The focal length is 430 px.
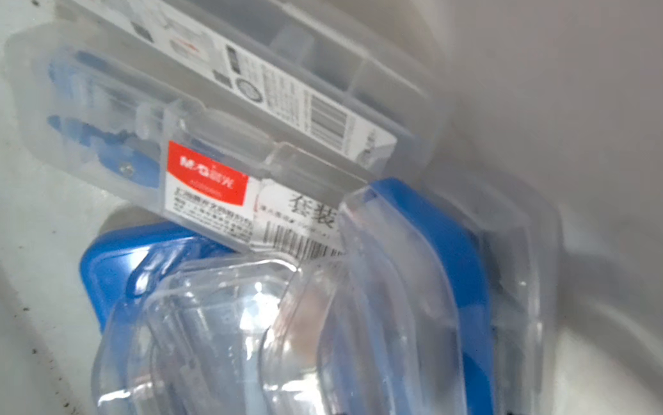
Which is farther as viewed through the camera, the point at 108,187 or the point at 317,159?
the point at 108,187

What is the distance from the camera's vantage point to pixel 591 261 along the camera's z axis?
10.5 centimetres

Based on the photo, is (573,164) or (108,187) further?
(108,187)

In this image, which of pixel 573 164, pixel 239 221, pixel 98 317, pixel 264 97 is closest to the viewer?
pixel 573 164

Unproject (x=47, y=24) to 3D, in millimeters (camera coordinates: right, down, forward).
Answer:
(-74, -47, 137)

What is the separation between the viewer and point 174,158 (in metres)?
0.14

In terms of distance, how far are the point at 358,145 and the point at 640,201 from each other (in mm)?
73

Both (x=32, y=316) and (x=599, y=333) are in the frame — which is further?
(x=32, y=316)

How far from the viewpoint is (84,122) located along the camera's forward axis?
0.460 ft

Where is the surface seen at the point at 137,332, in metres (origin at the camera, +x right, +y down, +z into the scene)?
(-0.059, 0.037, 0.157)

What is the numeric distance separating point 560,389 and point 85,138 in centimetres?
16.2

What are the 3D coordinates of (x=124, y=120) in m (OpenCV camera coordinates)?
(-0.056, -0.023, 0.138)

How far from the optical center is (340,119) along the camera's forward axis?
4.58 inches

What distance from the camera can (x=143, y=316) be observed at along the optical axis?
0.513ft

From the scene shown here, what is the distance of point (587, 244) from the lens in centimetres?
10.4

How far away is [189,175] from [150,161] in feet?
0.04

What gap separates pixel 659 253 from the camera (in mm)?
88

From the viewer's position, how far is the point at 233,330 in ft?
0.48

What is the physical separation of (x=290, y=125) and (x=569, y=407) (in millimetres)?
120

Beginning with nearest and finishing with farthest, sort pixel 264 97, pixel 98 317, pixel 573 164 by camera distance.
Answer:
pixel 573 164
pixel 264 97
pixel 98 317

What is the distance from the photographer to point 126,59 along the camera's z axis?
0.436 feet

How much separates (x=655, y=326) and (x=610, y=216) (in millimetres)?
29
